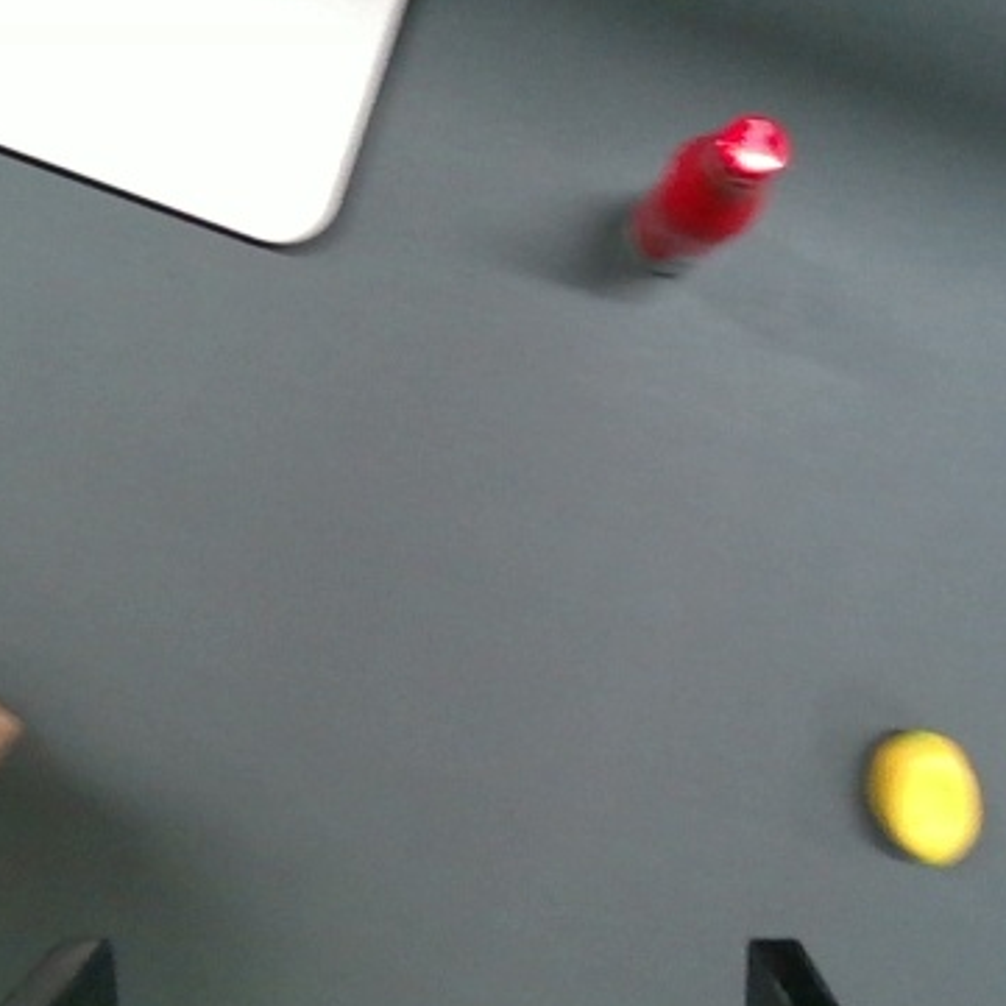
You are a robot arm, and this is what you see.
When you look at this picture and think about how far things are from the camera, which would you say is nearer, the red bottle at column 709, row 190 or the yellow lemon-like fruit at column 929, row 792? The red bottle.
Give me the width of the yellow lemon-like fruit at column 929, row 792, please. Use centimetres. 6.8 cm.
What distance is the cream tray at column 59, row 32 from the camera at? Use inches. 24.4 in.
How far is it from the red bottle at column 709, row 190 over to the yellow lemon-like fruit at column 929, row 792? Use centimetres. 38.1 cm.
